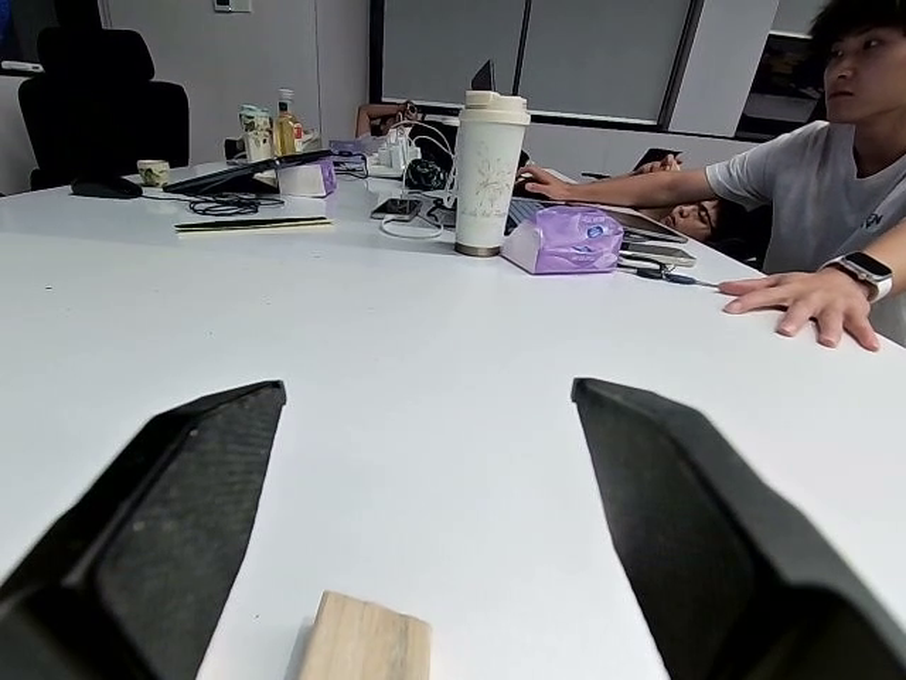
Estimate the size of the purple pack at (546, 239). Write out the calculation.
True size ≈ 14.1 cm
Opposite edges: (504, 241), (621, 238)
Size in pixels = √((621 - 504)² + (241 - 238)²) = 117 px
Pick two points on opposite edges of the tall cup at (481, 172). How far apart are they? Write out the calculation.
True size ≈ 7.1 cm
Opposite edges: (457, 168), (512, 179)
Size in pixels = √((512 - 457)² + (179 - 168)²) = 56 px
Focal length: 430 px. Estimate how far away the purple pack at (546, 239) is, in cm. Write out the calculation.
Distance from the camera = focal length · true size / size in pixels = 430 · 14.1 / 117 = 51.8 cm
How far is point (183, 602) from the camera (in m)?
0.062
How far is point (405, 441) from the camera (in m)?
0.233
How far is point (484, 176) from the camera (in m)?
0.519
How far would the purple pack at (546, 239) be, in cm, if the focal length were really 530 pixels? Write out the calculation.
Distance from the camera = focal length · true size / size in pixels = 530 · 14.1 / 117 = 63.9 cm
